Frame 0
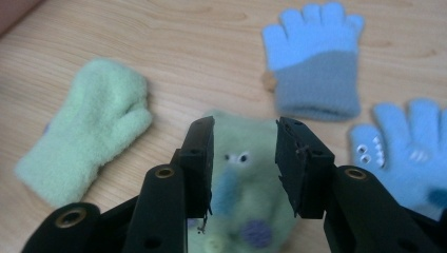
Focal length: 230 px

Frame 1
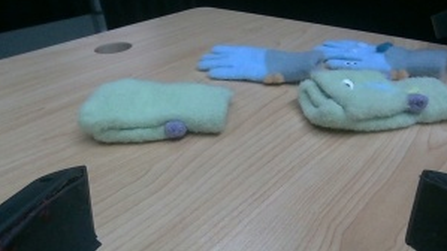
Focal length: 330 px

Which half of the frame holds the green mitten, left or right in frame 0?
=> left
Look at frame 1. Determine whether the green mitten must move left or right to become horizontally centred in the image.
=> right
